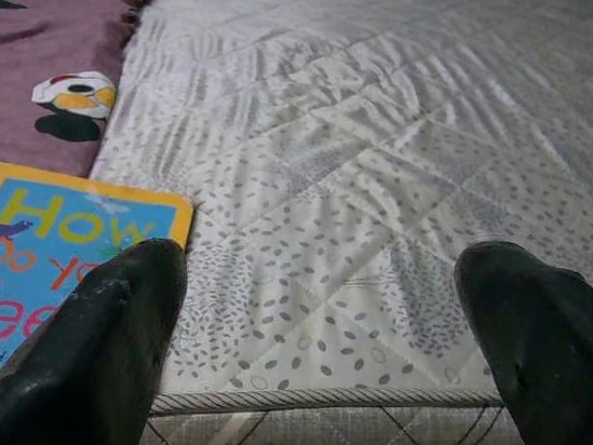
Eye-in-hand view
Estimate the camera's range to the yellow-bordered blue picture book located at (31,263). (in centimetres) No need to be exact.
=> Approximately 30cm
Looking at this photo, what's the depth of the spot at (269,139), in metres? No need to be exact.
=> Approximately 0.46m
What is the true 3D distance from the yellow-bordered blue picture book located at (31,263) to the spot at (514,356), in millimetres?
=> Approximately 310mm
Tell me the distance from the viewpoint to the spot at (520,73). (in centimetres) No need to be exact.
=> Approximately 63cm
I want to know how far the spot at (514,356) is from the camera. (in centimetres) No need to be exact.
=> Approximately 8cm
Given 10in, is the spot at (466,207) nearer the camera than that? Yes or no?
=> No
